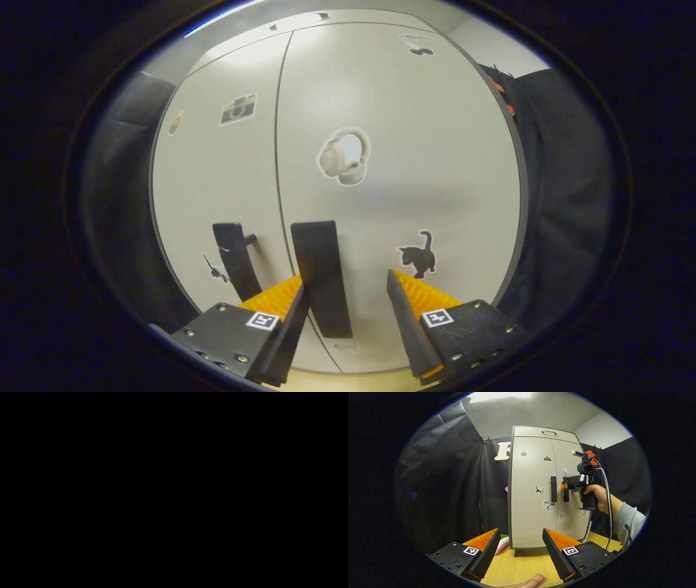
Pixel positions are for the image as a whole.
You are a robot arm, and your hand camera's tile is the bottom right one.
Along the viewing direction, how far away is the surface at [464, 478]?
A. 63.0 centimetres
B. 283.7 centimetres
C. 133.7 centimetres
A. 63.0 centimetres
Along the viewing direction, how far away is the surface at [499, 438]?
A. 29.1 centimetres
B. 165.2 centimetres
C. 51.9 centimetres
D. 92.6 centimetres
D. 92.6 centimetres
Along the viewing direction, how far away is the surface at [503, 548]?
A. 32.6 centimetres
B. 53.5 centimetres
B. 53.5 centimetres
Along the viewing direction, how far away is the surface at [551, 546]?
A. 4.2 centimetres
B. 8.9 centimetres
B. 8.9 centimetres
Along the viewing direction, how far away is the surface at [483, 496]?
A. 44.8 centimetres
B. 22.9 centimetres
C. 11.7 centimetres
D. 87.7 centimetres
D. 87.7 centimetres
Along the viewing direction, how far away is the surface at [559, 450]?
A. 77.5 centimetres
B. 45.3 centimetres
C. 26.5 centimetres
B. 45.3 centimetres
